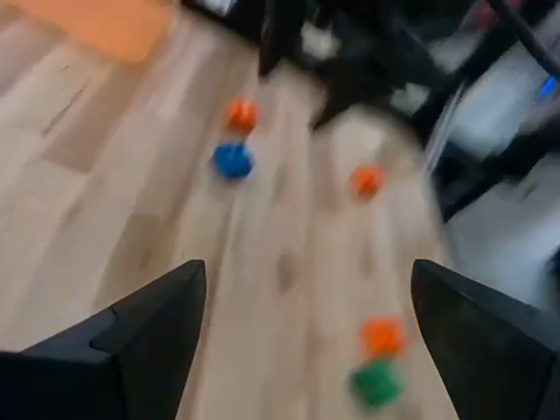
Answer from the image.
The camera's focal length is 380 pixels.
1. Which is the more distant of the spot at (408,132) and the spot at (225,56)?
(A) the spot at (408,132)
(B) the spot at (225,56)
A
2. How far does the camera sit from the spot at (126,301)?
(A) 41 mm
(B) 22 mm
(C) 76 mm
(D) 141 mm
C
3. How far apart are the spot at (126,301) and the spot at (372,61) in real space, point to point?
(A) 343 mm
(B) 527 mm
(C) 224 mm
C
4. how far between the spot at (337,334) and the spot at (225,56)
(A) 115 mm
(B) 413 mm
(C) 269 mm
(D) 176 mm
B
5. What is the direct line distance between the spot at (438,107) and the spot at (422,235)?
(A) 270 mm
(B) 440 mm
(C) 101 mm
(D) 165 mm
A
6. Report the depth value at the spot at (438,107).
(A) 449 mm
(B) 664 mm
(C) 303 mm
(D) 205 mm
B
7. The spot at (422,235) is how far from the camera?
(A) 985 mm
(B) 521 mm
B
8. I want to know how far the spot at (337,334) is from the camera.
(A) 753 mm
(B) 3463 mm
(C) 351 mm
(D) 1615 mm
C
